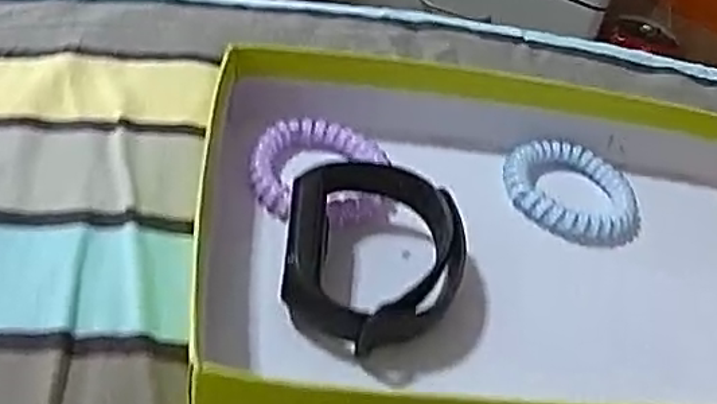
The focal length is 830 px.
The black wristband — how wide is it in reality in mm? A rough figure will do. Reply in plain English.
My estimate is 54 millimeters.

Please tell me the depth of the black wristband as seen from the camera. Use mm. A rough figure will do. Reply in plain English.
Somewhere near 228 millimeters.

